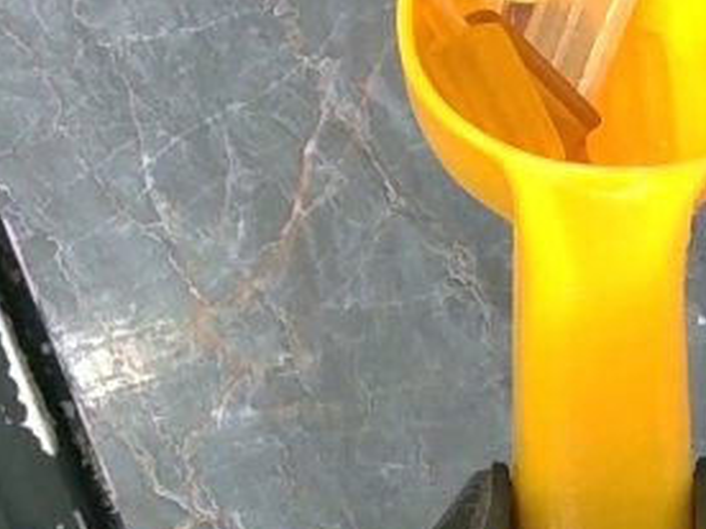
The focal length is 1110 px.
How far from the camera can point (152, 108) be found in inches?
13.35

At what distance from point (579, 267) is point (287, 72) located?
21.1cm

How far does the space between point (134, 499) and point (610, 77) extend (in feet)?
0.756

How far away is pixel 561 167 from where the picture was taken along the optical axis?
14.7cm

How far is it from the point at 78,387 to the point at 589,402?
240 mm

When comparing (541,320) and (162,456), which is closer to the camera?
(541,320)

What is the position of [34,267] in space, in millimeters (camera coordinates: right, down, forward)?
(-87, 2, 343)

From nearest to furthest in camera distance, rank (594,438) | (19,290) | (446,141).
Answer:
(594,438) < (446,141) < (19,290)

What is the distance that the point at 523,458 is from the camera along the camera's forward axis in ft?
0.447

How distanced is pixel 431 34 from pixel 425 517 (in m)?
0.222

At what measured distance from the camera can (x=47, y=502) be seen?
350 millimetres

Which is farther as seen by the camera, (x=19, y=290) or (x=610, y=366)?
(x=19, y=290)

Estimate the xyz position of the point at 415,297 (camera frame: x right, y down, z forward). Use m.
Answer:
(0.020, 0.010, 0.350)

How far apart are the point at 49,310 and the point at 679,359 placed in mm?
243

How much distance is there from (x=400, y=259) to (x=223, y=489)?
3.52 inches

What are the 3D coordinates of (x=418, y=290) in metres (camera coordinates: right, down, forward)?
(0.021, 0.008, 0.350)

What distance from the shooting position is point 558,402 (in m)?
0.135

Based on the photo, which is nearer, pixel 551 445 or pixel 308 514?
pixel 551 445

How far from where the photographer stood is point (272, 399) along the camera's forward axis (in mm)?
351

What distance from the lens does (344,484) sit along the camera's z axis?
35.7 centimetres

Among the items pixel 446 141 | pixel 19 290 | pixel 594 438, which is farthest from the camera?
pixel 19 290

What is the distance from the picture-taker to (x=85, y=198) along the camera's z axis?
341mm

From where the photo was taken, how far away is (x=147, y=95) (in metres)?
0.339
